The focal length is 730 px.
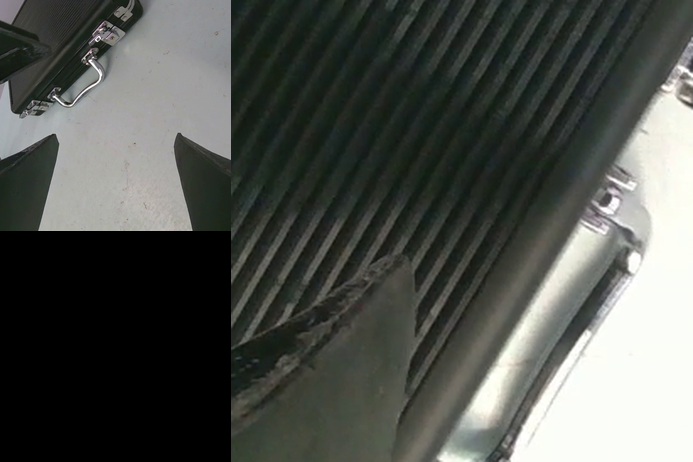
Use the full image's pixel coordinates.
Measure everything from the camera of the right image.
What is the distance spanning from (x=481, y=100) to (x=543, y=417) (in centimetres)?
12.5

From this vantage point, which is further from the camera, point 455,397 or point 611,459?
point 611,459

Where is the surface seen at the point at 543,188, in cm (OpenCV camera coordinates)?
(2.0, -1.0, 17.3)

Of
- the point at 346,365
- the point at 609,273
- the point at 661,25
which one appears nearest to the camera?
the point at 346,365

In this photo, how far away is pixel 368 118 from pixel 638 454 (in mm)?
157

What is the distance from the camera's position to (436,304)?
17.9cm

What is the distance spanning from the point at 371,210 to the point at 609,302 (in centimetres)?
10.0

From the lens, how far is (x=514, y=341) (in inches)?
9.62

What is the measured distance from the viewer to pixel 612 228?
0.23 metres

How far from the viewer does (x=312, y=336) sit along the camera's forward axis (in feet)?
0.35

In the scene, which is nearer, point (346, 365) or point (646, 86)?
point (346, 365)

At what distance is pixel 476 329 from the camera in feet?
0.59

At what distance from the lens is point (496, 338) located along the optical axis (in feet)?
0.60

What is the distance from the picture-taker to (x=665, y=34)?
16.7 cm

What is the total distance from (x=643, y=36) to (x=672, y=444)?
0.15m

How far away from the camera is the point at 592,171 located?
17.4 centimetres

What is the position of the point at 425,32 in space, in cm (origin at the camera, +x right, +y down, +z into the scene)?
(-0.8, -4.6, 16.8)

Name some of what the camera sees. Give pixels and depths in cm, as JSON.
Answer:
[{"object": "case", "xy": [273, 31], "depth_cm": 17.0}, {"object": "silver handle", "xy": [560, 351], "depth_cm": 24.2}]
